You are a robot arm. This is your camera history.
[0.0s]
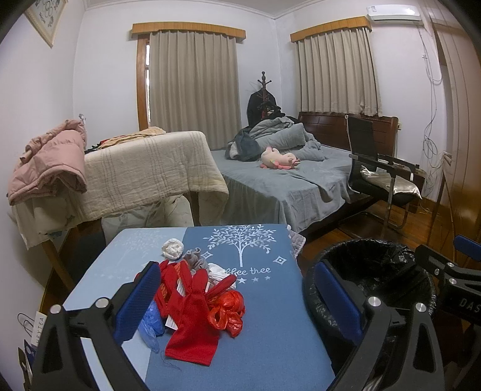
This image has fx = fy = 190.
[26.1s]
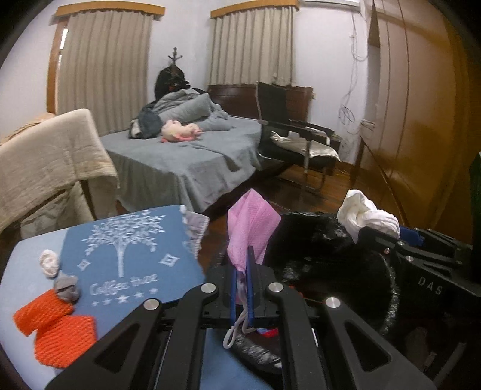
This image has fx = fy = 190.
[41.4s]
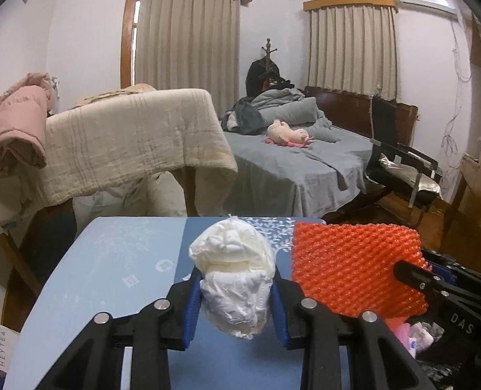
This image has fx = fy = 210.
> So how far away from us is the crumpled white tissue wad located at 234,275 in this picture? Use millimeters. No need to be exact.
96 mm
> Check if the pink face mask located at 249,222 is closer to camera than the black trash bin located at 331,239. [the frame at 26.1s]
yep
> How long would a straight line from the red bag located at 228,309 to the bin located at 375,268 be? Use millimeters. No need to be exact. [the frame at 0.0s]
435 mm
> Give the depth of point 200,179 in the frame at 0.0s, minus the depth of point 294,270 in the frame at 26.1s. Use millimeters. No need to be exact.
426 mm
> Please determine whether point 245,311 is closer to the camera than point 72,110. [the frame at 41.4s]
yep
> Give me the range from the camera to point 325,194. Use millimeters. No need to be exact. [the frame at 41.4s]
1021 mm
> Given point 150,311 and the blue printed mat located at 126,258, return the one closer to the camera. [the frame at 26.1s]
point 150,311
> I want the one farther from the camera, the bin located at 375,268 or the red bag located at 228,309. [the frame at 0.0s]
the bin
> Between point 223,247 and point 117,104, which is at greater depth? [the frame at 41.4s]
point 117,104
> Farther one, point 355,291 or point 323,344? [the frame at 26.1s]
point 355,291
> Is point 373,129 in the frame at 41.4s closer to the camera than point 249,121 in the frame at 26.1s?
yep
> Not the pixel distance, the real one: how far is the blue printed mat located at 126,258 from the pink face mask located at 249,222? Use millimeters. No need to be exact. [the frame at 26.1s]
278 mm
